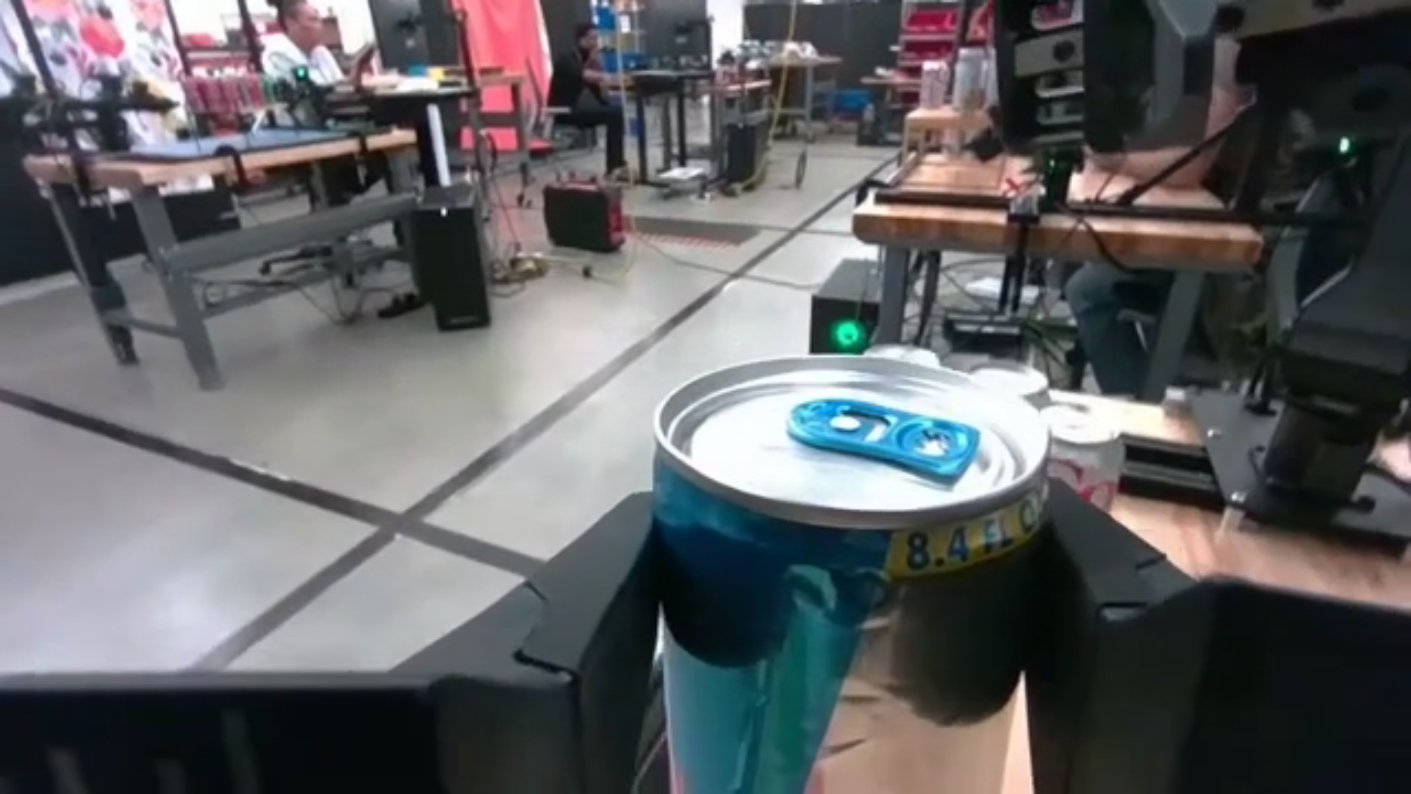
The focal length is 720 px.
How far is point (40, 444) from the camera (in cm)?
244.1
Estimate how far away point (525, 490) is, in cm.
215.9
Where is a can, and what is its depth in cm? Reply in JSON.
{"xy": [849, 481], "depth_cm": 7.8}
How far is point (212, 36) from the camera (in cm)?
371.9
